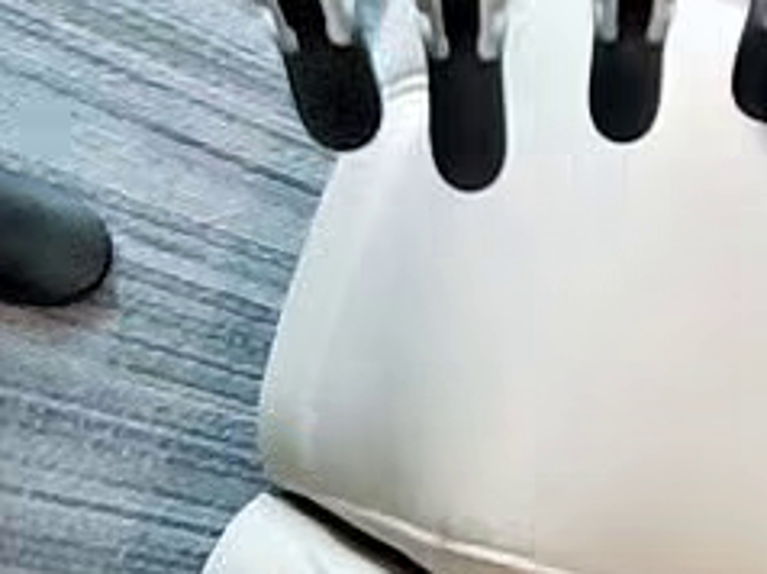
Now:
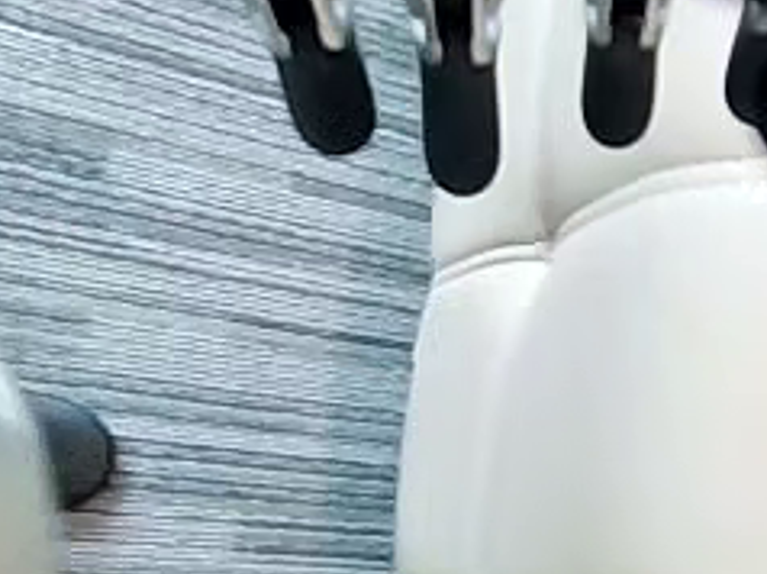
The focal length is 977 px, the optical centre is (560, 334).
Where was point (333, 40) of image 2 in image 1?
on the gripper
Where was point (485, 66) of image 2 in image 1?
on the gripper
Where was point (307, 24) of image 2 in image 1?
on the gripper
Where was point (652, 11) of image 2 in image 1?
on the gripper
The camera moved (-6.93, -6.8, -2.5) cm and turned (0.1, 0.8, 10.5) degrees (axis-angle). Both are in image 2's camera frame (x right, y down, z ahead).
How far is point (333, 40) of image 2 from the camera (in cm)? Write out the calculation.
Match in image 1: it moves with the camera, so can't triangulate
Depth ≈ 16.1 cm
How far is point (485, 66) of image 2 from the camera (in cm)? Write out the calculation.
Match in image 1: it moves with the camera, so can't triangulate
Depth ≈ 17.5 cm
